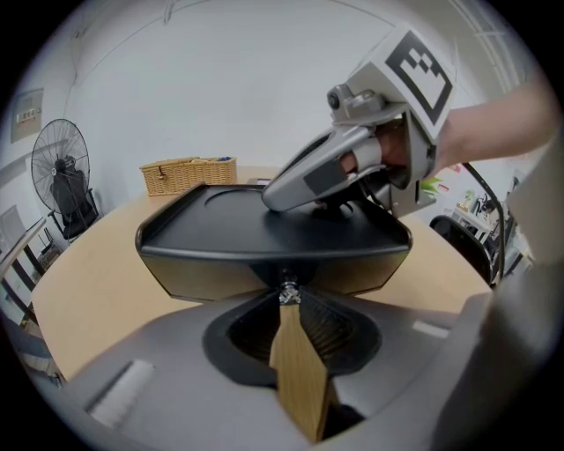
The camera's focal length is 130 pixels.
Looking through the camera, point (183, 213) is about 11.4 cm away.
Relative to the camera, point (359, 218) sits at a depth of 13.4 cm.
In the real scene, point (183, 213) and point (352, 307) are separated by 15.8 cm, point to point.
